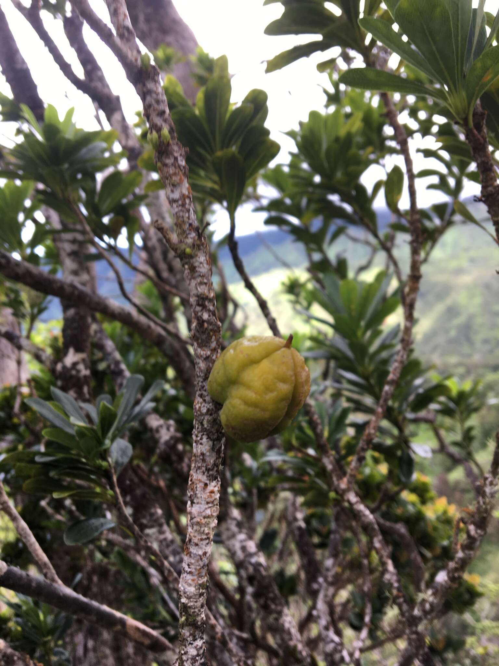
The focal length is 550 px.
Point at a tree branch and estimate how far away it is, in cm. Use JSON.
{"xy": [200, 326], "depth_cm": 22.4}
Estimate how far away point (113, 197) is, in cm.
46.7
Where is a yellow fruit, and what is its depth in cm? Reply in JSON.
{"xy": [258, 386], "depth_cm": 20.3}
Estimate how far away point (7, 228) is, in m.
0.466
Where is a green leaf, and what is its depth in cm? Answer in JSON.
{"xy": [386, 83], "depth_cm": 29.6}
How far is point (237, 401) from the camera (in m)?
0.201
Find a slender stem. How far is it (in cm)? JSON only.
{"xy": [408, 298], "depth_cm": 38.5}
